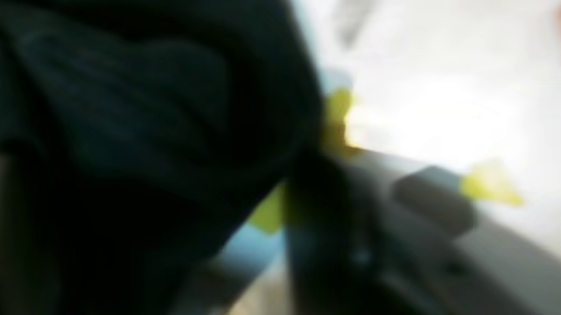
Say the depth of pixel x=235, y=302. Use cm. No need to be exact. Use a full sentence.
From the viewpoint of this photo, pixel x=235, y=302 is 11 cm away.
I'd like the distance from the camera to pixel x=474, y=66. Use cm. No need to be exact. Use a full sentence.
Pixel x=474, y=66 sits 9 cm from the camera.
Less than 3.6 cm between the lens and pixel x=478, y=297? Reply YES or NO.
NO
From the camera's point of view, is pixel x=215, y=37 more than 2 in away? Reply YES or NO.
YES
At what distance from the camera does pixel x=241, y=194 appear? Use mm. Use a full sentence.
The camera sees pixel x=241, y=194 at a depth of 102 mm.
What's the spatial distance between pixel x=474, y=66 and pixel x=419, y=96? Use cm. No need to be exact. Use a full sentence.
Taking depth into account, pixel x=474, y=66 and pixel x=419, y=96 are 1 cm apart.
